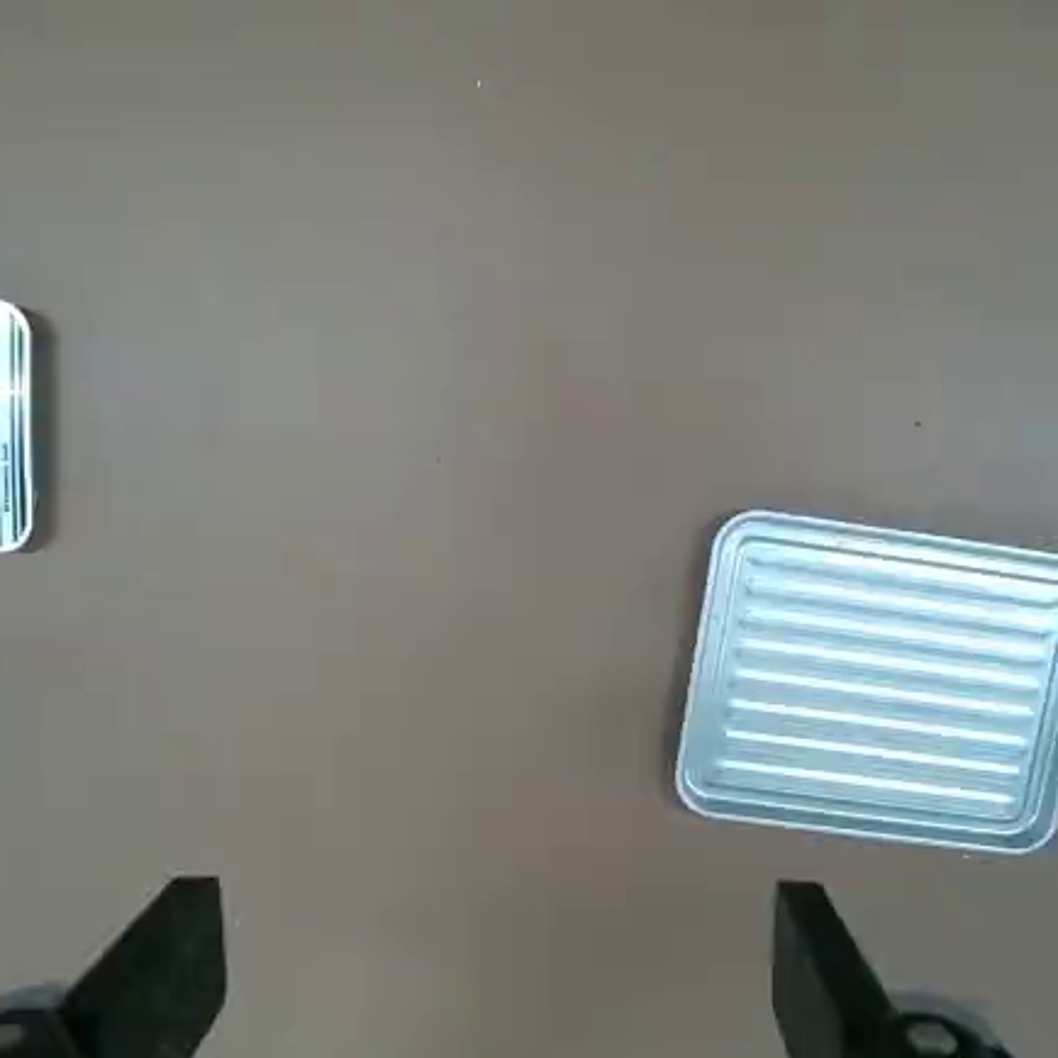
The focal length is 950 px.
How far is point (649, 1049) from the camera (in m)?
0.641
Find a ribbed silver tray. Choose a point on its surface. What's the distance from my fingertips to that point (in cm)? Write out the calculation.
Where the fingertips would meet: at (505, 896), depth ≈ 15.6 cm
Ribbed silver tray: at (888, 678), depth ≈ 61.0 cm
Forward = object depth - fingertip depth = 61.0 - 15.6 = 45.4 cm
Right of the fingertips ≈ 22.4 cm
Down from the fingertips ≈ 0.8 cm
Straight-line distance = √(forward² + right² + down²) = √(45.4² + 22.4² + 0.8²) = 50.6 cm
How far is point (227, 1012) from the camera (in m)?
0.627
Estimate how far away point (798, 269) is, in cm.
57.8
